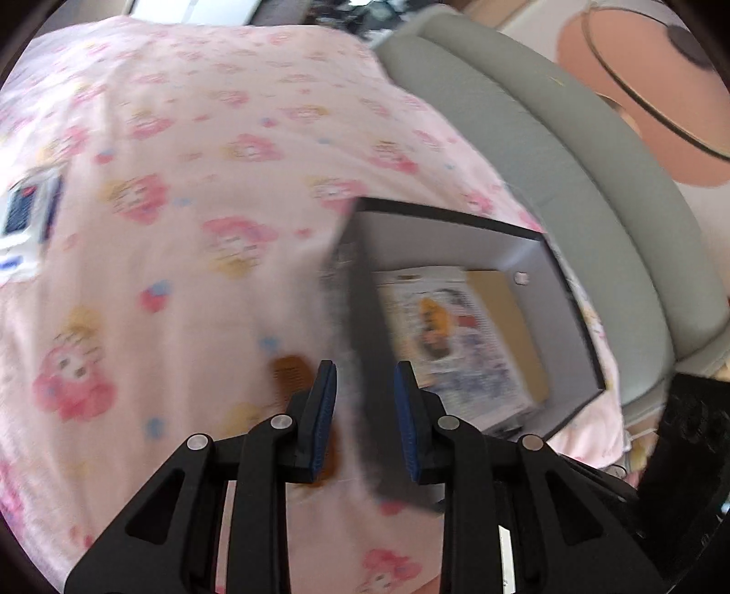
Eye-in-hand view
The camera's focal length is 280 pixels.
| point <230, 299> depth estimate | 243 mm |
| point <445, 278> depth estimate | 324 mm |
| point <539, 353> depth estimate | 350 mm |
